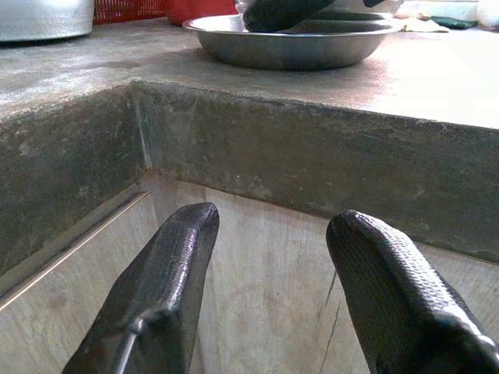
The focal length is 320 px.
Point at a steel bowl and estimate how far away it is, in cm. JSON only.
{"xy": [316, 44], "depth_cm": 22.6}
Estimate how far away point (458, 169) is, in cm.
16.3
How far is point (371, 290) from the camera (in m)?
0.074
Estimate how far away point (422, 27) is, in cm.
49.9
